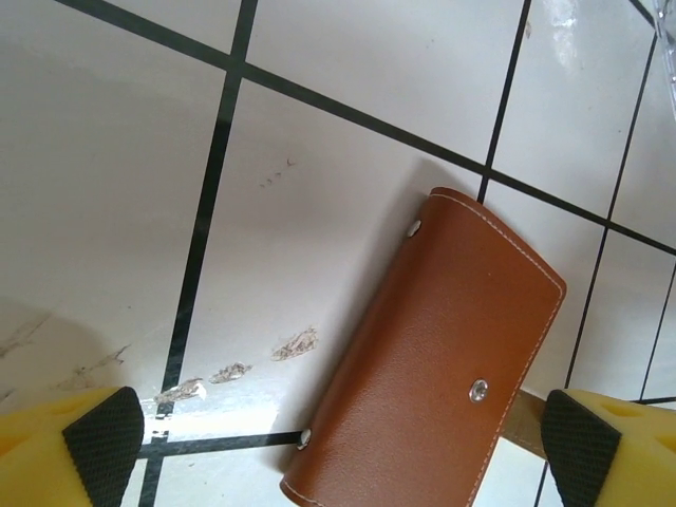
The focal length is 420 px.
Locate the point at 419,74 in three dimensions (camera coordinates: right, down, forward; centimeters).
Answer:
(2.7, -5.8, 13.3)

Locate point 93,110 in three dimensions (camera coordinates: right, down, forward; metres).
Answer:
(-0.052, -0.031, 0.089)

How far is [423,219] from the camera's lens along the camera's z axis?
0.449 ft

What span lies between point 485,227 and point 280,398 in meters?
0.084

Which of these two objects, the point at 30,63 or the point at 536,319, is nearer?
the point at 30,63

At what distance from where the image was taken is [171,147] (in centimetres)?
9.8

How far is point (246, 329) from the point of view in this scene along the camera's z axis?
116mm

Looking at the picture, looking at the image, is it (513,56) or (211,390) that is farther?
(513,56)

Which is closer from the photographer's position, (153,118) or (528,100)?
(153,118)

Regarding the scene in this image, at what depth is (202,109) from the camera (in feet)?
0.330

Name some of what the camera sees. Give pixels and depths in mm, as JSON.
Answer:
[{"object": "card holder", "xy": [444, 359], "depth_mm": 136}]

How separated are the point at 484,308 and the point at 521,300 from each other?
0.019 metres

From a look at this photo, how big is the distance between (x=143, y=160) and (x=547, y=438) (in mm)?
111

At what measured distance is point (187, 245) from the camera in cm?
10.4

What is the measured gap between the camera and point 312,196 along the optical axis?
0.394ft

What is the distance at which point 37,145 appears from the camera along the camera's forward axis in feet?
0.278

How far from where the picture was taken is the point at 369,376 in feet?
0.413

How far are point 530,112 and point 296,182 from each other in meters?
0.108
